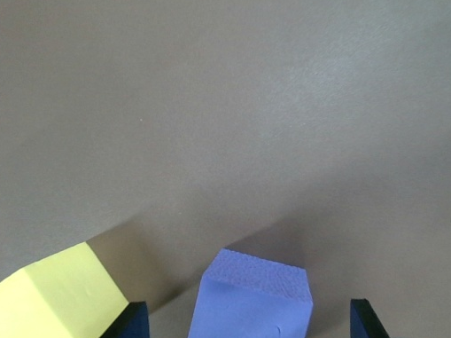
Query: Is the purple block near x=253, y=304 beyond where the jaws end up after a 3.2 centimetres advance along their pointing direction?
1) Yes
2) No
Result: 2)
